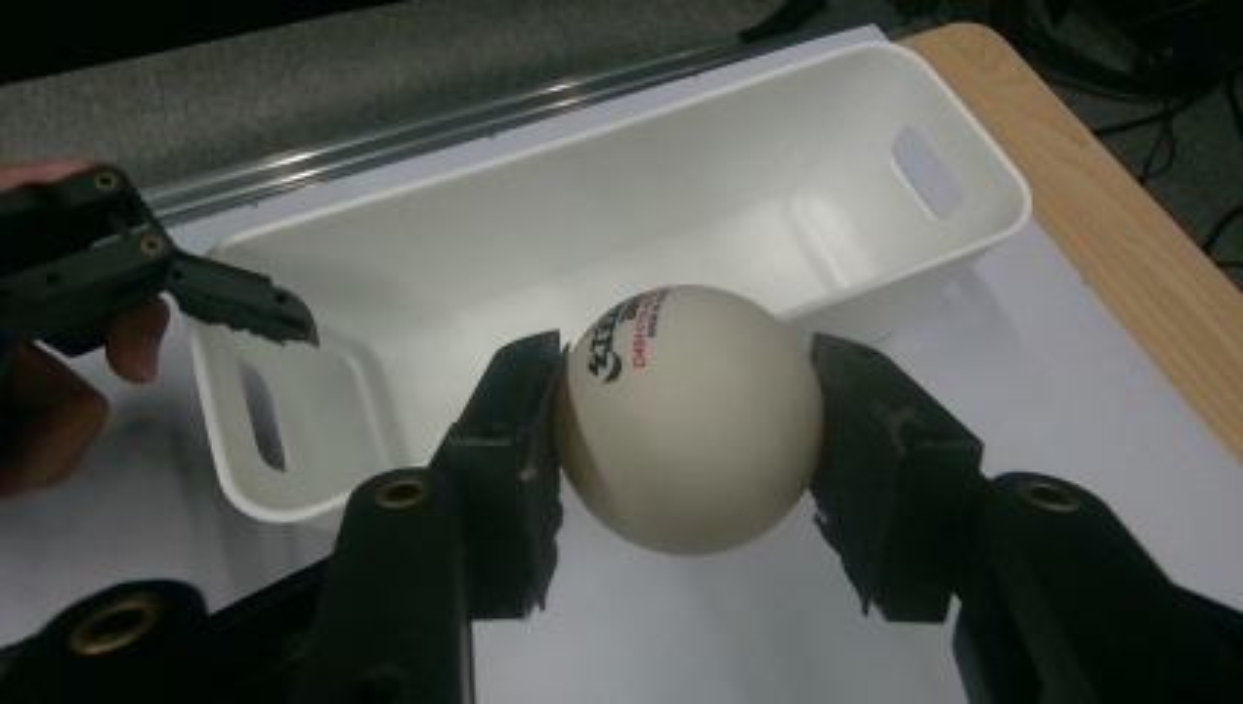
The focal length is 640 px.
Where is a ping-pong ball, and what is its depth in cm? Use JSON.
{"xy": [687, 391], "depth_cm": 7.9}
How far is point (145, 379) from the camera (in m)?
0.196
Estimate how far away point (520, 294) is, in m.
0.300
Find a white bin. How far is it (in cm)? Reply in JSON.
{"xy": [813, 186], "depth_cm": 32.1}
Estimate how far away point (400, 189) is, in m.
0.217
